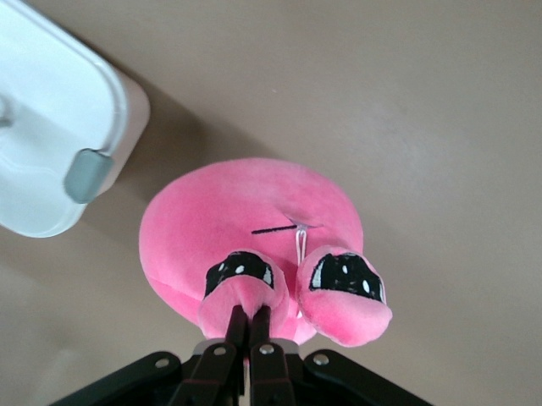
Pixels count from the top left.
the depth at the spot at column 528, row 156? Answer in a sentence.
The spot at column 528, row 156 sits about 48.2cm away.
I want to know how far the spot at column 35, row 258 is from the camera. Tell me briefly.
Approximately 56.9cm.
Please verify whether the lens is less than 100cm from the spot at column 380, row 187. Yes or no?
Yes.
is the spot at column 45, row 64 behind the spot at column 52, row 292 depth-wise
Yes or no?
No.
How far back from the lens is the spot at column 473, row 254? Answer in a sentence.
It's 52.9cm away.
Please tell me the depth of the spot at column 169, row 121 as seen from the camera. Answer in a sentence.
The spot at column 169, row 121 sits about 49.3cm away.
